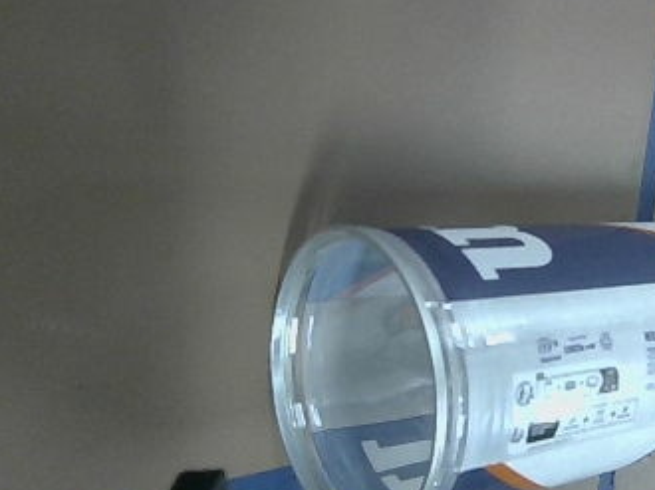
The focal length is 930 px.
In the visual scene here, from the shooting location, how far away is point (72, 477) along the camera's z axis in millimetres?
237

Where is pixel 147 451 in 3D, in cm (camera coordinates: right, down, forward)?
(-4.6, 5.4, 24.7)

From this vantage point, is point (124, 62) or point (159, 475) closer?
point (124, 62)

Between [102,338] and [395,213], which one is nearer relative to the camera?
[102,338]

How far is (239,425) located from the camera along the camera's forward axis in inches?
10.21

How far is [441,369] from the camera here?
0.199m

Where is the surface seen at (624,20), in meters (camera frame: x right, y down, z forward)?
(0.100, -0.076, 0.305)

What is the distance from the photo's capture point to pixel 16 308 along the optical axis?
222mm

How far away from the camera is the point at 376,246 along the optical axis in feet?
0.714

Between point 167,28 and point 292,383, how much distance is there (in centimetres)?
9.7

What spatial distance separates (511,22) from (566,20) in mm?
24

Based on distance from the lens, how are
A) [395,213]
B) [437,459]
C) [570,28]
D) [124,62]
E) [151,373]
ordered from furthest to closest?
[570,28], [395,213], [151,373], [124,62], [437,459]

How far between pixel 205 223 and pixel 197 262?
0.010 metres

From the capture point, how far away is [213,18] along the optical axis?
0.758ft

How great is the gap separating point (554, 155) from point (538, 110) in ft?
0.058

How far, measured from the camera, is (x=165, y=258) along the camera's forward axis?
238mm

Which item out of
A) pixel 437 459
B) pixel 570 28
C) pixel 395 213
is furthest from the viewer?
pixel 570 28

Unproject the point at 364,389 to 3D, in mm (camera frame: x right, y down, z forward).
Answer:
(10, 39, 249)

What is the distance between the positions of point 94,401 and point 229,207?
0.192 ft

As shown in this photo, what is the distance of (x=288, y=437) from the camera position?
10.12 inches

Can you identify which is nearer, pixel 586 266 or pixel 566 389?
pixel 566 389

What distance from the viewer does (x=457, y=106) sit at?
0.276m

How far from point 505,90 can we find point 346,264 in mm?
85
